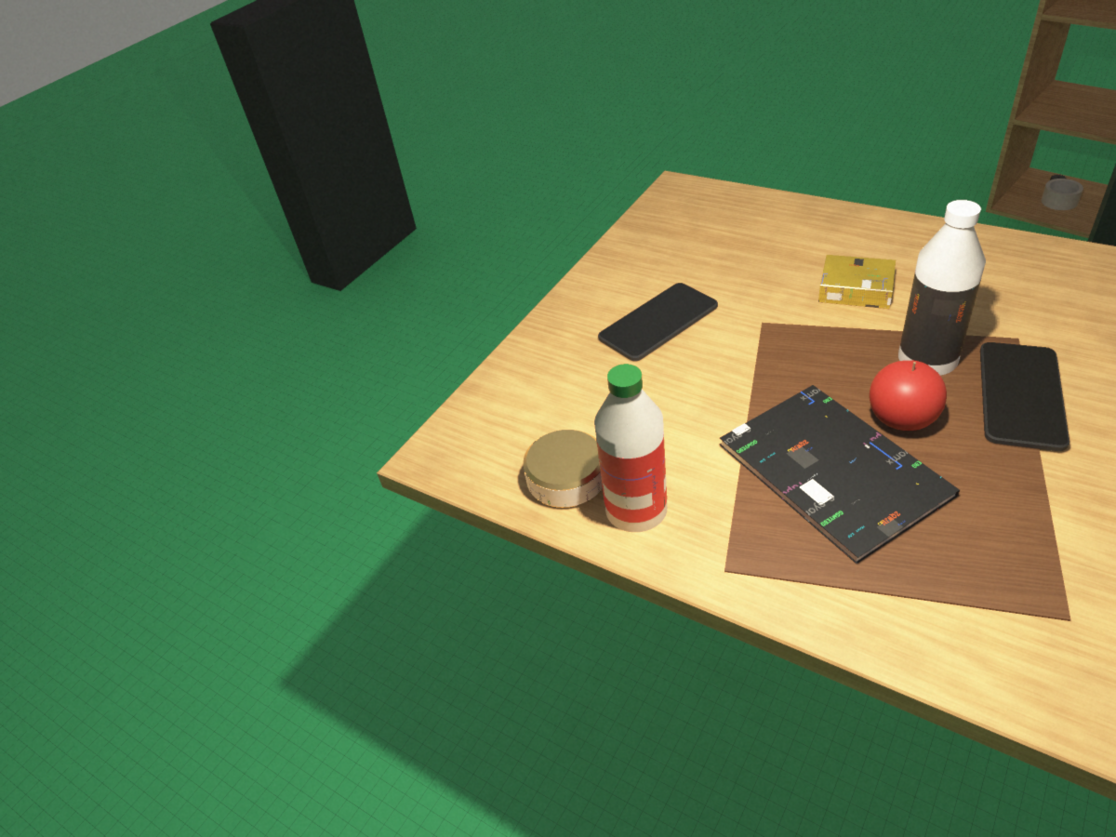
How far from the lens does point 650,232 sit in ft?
3.94

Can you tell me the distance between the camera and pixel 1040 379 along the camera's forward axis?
882 mm

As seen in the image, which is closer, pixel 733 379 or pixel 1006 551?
pixel 1006 551

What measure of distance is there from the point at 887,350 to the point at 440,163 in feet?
8.12

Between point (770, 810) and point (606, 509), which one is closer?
point (606, 509)

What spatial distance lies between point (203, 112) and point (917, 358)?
3.75 meters

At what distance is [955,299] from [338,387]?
67.37 inches

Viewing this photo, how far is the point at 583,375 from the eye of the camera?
0.99 metres

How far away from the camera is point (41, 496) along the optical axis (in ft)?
6.80

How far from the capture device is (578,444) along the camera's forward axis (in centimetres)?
86.3

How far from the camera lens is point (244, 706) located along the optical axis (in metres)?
1.58

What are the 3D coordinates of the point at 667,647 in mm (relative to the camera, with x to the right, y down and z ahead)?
(205, 429, 1562)

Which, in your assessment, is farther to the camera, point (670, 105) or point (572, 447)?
point (670, 105)

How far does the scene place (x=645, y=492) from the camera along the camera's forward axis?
30.59 inches

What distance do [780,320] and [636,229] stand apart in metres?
0.29

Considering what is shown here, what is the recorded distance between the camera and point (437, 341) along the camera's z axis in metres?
2.33

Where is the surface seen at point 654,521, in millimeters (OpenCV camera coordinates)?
(94, 100, 811)
